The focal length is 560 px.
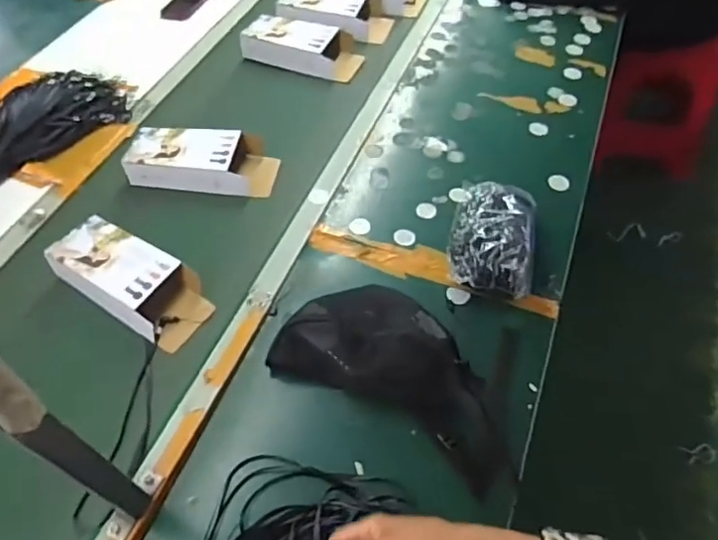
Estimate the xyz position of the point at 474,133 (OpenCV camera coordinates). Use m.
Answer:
(0.218, -0.258, 1.049)

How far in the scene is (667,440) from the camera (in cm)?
146.3

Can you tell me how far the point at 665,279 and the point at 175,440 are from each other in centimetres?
143.4

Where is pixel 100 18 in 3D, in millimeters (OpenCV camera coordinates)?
(-637, -619, 1368)

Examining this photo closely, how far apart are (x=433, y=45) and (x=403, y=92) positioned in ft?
0.599

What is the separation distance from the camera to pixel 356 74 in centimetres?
113.8

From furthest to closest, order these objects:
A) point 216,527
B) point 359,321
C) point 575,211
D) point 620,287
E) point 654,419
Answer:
point 620,287 > point 654,419 > point 575,211 > point 359,321 > point 216,527

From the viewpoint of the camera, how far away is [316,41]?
3.742ft

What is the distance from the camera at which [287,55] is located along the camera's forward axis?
3.753 ft

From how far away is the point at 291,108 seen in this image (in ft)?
3.603

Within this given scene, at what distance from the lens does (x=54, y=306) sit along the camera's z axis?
0.824 m

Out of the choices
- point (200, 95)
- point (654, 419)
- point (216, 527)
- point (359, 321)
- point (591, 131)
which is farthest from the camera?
point (654, 419)

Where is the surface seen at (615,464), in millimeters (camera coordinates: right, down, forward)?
(717, 542, 1553)

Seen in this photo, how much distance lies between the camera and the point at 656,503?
1.461 meters

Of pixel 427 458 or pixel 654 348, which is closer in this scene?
pixel 427 458

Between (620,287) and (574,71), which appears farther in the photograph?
(620,287)

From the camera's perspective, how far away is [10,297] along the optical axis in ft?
2.725

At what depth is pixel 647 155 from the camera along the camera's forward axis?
176.9 cm

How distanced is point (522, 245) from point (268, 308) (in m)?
0.378

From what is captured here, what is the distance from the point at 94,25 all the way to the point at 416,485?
129.5 cm

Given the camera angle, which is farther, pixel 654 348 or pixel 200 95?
pixel 654 348

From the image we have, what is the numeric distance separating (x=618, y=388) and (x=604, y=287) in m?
0.303

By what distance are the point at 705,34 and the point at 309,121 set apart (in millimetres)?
1264
